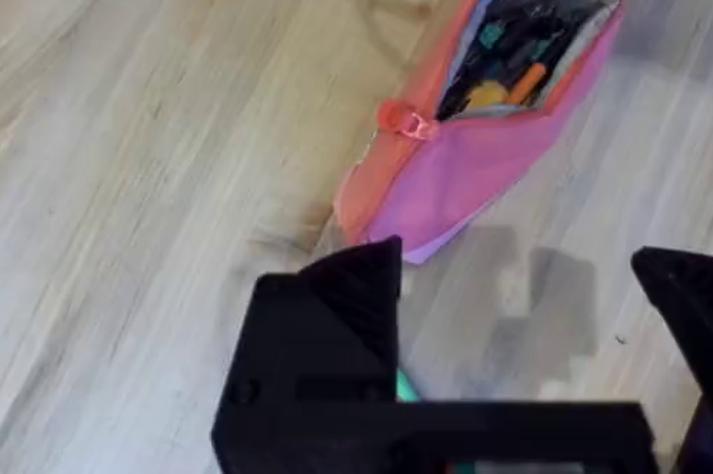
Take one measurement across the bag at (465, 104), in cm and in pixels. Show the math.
True size: about 8.6 cm
Edges: (420, 69), (536, 158)
Size in pixels = sqrt((536 - 420)^2 + (158 - 69)^2) = 146 px
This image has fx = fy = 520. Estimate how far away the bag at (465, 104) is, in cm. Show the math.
Depth = focal length * true size / size in pixels = 520 * 8.6 / 146 = 30.6 cm
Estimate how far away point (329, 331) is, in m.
0.119
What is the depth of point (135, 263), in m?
0.361
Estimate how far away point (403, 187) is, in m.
0.287
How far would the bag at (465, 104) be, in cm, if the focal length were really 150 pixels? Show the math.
Depth = focal length * true size / size in pixels = 150 * 8.6 / 146 = 8.8 cm
